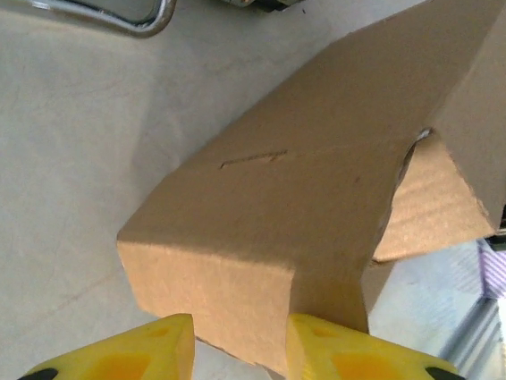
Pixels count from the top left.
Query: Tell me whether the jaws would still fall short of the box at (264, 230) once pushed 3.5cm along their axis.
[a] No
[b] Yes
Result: a
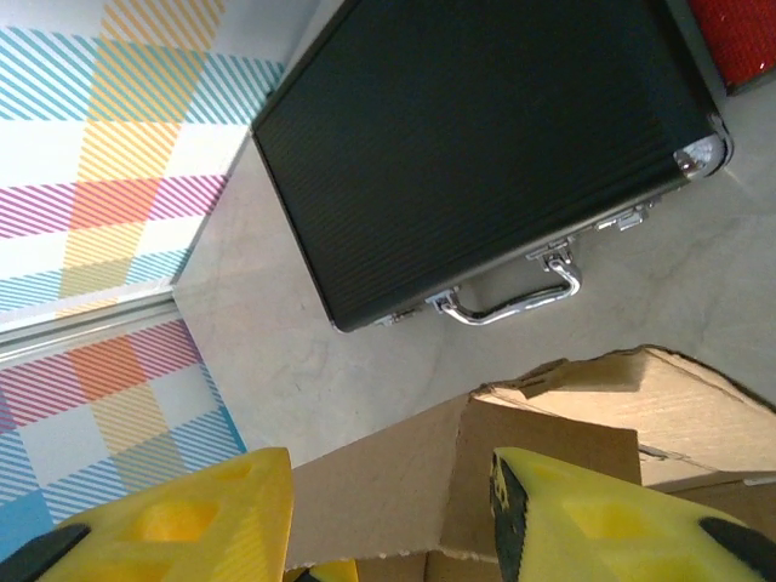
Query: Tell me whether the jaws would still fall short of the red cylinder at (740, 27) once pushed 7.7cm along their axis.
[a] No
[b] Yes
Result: b
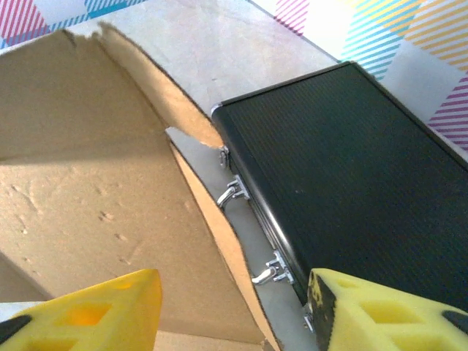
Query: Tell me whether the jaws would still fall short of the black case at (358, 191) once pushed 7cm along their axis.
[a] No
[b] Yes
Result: b
